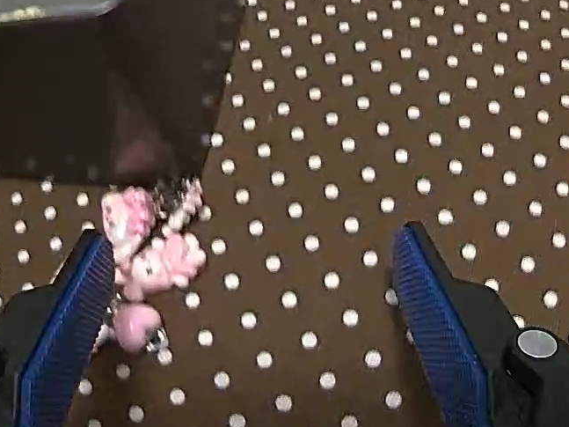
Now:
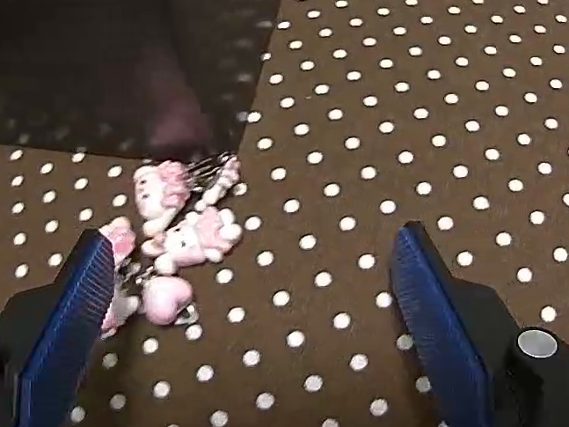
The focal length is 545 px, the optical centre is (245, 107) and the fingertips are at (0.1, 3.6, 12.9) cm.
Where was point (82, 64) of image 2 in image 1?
[46, 95]
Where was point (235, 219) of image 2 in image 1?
[200, 244]
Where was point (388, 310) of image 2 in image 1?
[355, 327]
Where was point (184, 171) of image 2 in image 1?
[148, 197]
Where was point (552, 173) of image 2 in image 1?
[517, 182]
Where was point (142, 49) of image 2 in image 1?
[104, 79]
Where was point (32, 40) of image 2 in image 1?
out of view
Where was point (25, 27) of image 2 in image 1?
out of view
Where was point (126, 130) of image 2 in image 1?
[91, 158]
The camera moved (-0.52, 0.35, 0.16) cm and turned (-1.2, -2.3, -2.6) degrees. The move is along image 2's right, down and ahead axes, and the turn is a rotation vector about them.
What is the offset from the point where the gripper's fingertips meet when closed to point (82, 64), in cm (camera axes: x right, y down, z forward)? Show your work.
Same point in image 1: (46, 95)
Lens distortion: too large to triangulate
Estimated depth ≈ 14.1 cm
Right of the camera ≈ -4.4 cm
Down from the camera ≈ -1.2 cm
Offset = (right, down, depth) - fingertips = (-4.4, -1.2, 14.1) - (0.1, 3.6, 12.9) = (-4.5, -4.8, 1.2) cm
Would closing now pinch that exact spot? no
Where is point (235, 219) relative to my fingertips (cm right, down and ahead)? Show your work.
Same point in image 1: (200, 244)
Lens distortion: too large to triangulate
Estimated depth ≈ 15.1 cm
Right of the camera = (x - centre x) × depth / focal length = (235 - 245) × 15.1 / 545 = -0.3 cm
Down from the camera = (y - centre y) × depth / focal length = (219 - 107) × 15.1 / 545 = 3.1 cm
Offset = (right, down, depth) - fingertips = (-0.3, 3.1, 15.1) - (0.1, 3.6, 12.9) = (-0.4, -0.5, 2.2) cm
Would closing now pinch that exact spot? no
